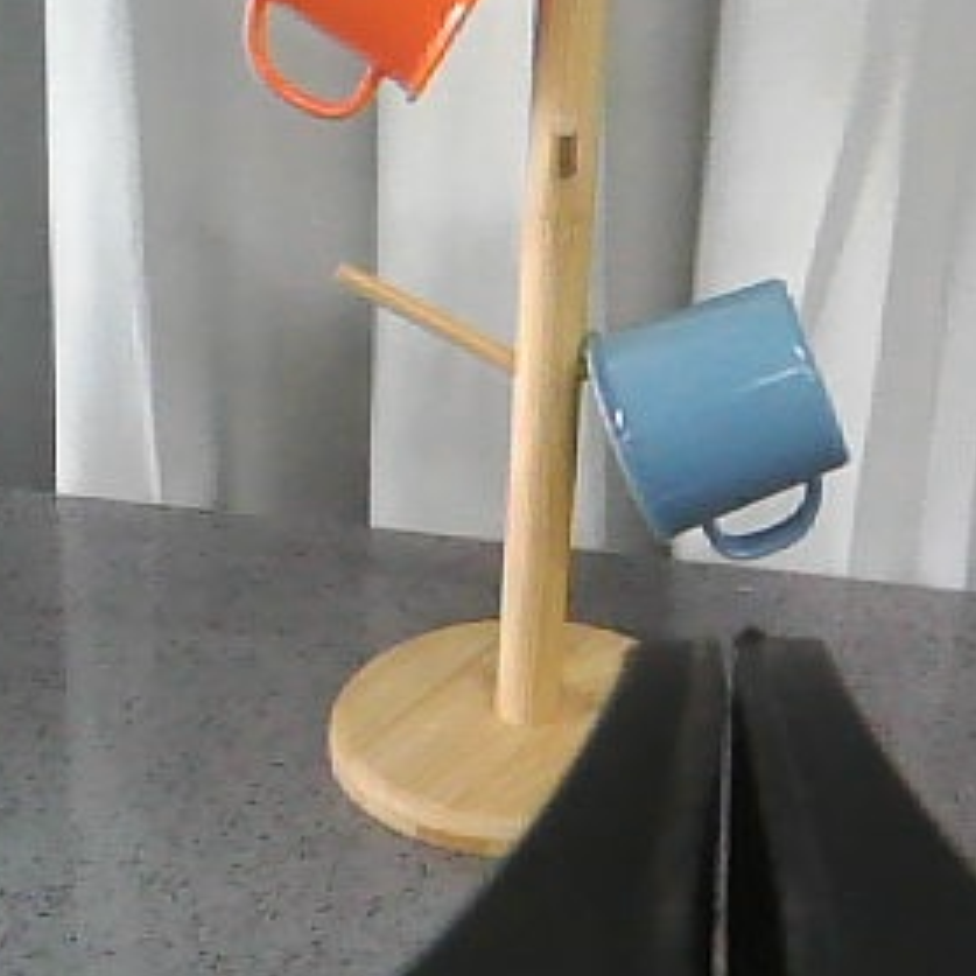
Give your best guess for how wide the cup at (711, 397) is. (in centimetres) Leave out the unit.
6.8
the depth at the wooden mug tree in centimetres? Leave out the unit.
58.5
Let me know the depth of the cup at (711, 397). (in centimetres) Leave out the unit.
52.9
